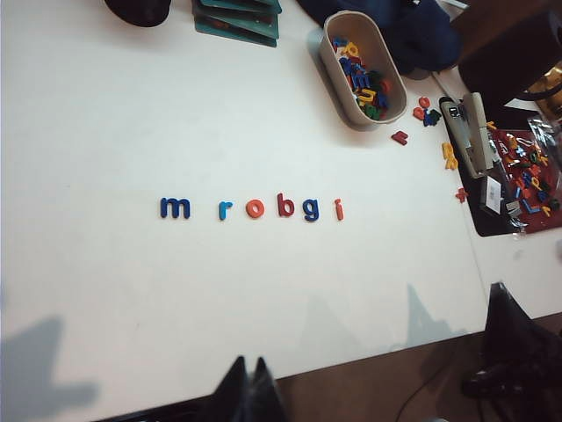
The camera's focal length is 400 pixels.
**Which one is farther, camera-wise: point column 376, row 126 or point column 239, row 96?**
point column 376, row 126

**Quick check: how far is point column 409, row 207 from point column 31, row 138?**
21.2 inches

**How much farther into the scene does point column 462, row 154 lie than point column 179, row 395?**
13.6 inches

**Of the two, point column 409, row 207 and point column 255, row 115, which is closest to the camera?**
point column 255, row 115

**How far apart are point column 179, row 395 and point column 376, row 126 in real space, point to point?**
19.9 inches

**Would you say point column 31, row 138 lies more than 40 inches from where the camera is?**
no

